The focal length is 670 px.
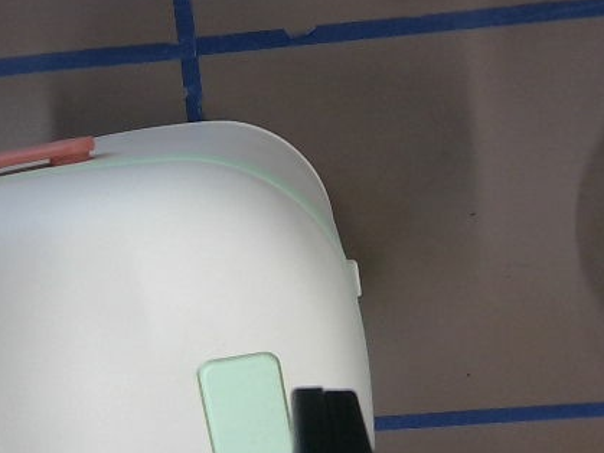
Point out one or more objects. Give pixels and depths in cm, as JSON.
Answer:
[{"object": "button", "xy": [247, 414], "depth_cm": 21.2}]

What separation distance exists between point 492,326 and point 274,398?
228 millimetres

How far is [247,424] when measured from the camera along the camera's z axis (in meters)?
0.21

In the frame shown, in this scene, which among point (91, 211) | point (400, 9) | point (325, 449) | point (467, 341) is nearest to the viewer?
point (325, 449)

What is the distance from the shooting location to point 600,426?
1.383 feet

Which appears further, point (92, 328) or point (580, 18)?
point (580, 18)

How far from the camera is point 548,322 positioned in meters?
0.40

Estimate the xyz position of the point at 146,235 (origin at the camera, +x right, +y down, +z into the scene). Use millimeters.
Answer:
(-47, 3, 201)

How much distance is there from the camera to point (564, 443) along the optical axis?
1.396ft

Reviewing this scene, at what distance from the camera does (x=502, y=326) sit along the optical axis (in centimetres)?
40.4

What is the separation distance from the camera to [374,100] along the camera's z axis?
366 mm

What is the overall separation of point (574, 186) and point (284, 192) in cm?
22.4

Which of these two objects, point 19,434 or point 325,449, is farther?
point 19,434

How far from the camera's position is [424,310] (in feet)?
1.32

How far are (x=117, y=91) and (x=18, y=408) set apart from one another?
20.3 centimetres

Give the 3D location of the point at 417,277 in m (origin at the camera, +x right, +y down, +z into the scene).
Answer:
(0.067, 0.030, 0.395)

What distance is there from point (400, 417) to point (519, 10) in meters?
0.25

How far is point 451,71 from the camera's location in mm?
361
